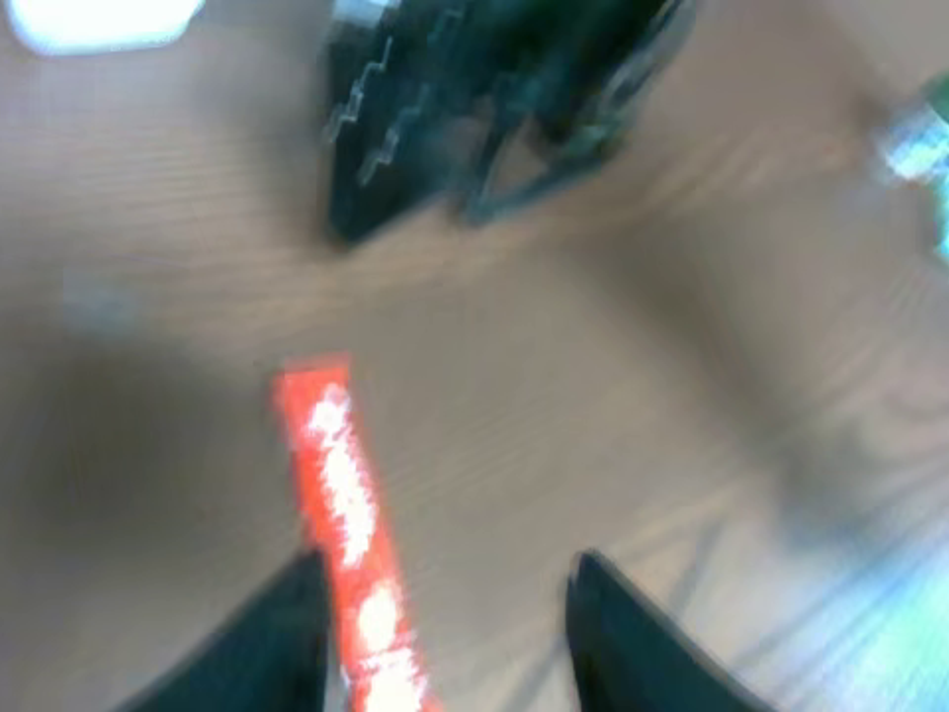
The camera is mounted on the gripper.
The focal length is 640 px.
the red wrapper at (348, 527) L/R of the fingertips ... left
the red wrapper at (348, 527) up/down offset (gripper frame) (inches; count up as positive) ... -4.7
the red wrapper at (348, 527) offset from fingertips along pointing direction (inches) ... 5.9
